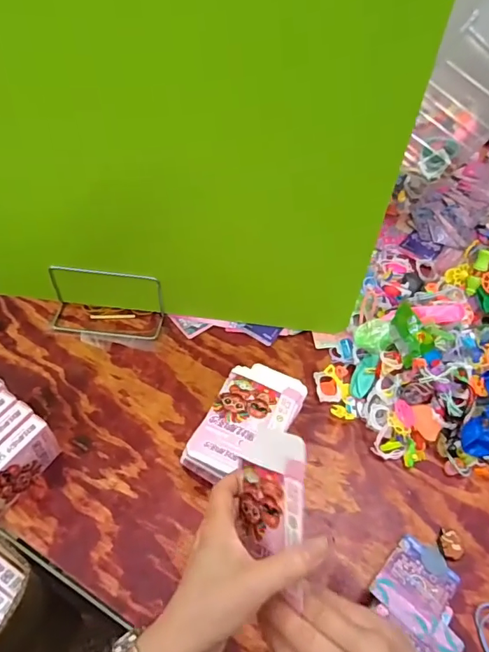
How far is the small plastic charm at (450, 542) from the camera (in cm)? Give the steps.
Edge pixels: (444, 527), (455, 561)
Physical size ≈ 3.7 cm
Size in the image = √((455 − 444)² + (561 − 527)²) = 36 px
Focal length ≈ 470 px
Depth = focal length × physical size ÷ size in the image = 470 × 3.7 ÷ 36 = 48.3 cm
